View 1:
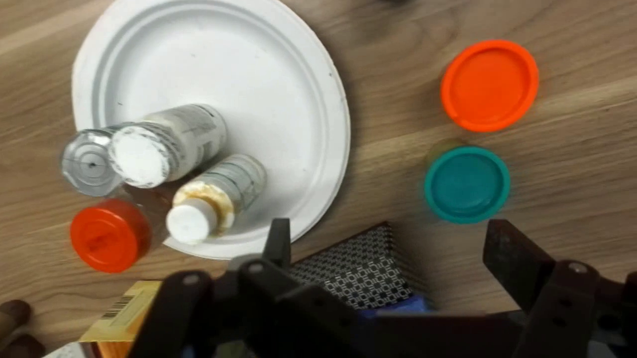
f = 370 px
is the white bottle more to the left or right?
left
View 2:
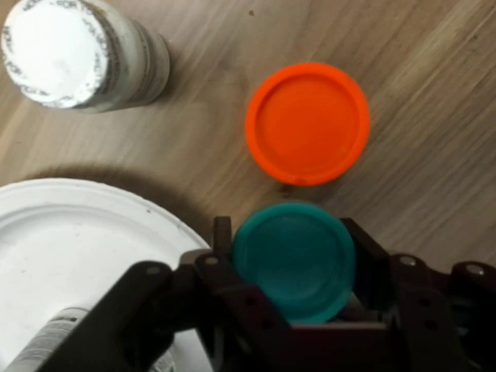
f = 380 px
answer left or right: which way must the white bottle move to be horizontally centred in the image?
right
